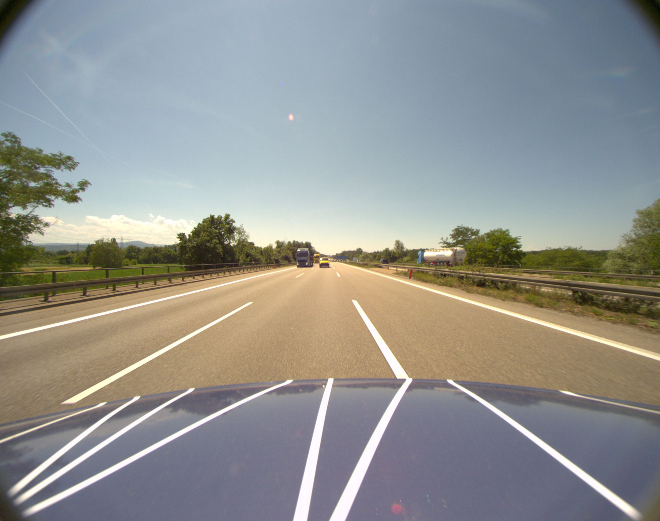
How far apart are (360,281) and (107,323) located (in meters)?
12.6

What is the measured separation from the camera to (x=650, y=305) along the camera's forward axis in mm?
5322

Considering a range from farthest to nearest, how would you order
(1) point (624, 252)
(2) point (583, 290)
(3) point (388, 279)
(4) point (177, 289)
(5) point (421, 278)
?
(1) point (624, 252), (3) point (388, 279), (5) point (421, 278), (4) point (177, 289), (2) point (583, 290)

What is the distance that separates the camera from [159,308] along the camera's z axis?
8282mm

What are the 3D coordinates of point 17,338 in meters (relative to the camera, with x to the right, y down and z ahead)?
(-6.97, 1.68, 5.15)

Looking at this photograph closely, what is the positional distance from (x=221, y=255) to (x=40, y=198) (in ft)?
85.9

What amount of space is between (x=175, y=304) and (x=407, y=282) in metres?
12.5

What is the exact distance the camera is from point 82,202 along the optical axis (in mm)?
14123

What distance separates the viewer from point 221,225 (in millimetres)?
45061

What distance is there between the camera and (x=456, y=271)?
44.8ft

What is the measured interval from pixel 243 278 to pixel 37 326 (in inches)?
551

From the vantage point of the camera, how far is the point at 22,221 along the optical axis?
33.4 ft

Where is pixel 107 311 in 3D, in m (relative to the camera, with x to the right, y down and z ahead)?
(-7.65, 1.66, 7.93)

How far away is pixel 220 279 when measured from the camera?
19.8m

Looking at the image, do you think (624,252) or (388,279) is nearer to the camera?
(388,279)

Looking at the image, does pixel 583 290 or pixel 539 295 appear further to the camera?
pixel 539 295

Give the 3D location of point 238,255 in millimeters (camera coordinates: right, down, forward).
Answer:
(-18170, -1566, 45487)

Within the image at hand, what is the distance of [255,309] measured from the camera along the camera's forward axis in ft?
26.0

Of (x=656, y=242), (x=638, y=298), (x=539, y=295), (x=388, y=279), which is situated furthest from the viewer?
(x=656, y=242)

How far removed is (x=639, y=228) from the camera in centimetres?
2701

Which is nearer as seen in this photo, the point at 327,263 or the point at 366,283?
the point at 366,283

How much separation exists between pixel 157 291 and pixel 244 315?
28.9ft

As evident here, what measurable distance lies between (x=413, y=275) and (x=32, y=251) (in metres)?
22.2
